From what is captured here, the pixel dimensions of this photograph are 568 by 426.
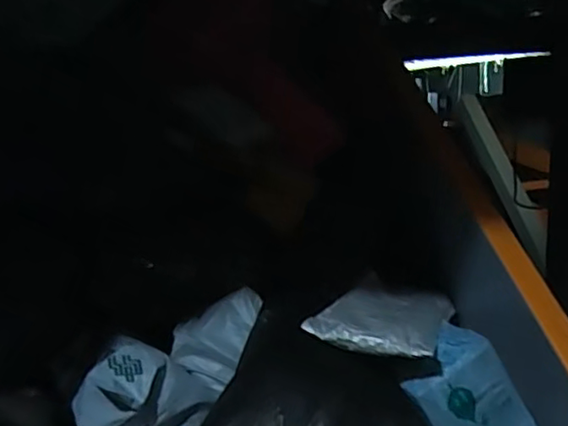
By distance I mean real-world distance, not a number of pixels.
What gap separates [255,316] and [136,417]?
0.169 m

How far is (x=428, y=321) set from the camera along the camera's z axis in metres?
0.686

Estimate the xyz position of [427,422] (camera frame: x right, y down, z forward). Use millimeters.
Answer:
(147, 214, 609)

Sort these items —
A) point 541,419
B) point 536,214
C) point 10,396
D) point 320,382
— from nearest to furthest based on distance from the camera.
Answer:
point 320,382 < point 541,419 < point 10,396 < point 536,214

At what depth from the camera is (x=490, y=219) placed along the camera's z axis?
0.740 meters

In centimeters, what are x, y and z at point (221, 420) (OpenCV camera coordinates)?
(-5.7, 18.9, 54.2)

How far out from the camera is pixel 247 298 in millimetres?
712

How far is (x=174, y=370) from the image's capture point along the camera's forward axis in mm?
673

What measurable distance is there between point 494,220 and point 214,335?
0.371m

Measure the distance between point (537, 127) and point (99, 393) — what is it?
5.736 feet

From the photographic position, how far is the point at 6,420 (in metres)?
0.811

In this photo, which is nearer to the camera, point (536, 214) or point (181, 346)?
point (181, 346)

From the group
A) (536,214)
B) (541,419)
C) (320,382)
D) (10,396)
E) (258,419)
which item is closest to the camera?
(258,419)

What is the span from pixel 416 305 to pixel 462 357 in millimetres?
129

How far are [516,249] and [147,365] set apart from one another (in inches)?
17.48

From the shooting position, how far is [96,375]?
64.1cm

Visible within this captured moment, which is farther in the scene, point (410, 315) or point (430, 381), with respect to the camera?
point (410, 315)

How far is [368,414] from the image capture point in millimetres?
597

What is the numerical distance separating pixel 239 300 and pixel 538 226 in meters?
1.426

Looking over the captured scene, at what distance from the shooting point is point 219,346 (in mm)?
687

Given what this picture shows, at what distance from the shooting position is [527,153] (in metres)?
1.998

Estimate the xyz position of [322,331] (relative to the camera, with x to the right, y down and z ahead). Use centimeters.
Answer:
(4.1, 12.7, 63.5)

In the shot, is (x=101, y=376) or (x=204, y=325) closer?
(x=101, y=376)
